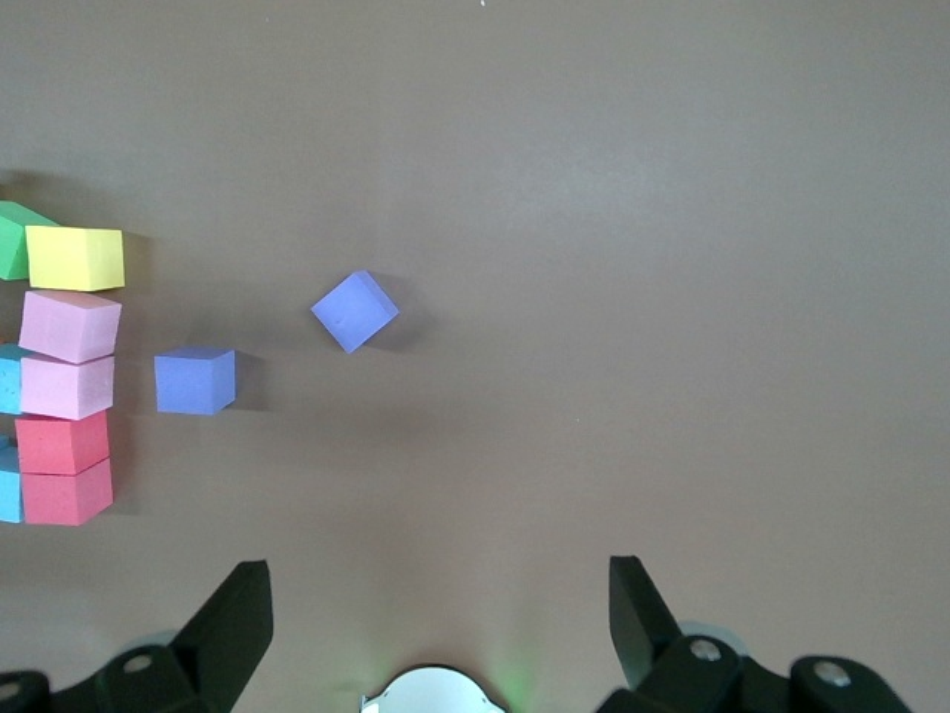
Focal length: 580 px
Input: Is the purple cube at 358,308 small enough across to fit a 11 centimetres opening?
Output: yes
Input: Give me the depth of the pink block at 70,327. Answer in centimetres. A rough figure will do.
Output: about 59 centimetres
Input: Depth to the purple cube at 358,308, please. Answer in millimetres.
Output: about 580 millimetres
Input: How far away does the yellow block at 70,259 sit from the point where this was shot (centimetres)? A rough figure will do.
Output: about 57 centimetres
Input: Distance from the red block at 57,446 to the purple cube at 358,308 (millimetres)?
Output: about 368 millimetres
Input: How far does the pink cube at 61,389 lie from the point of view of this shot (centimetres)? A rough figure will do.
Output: about 60 centimetres
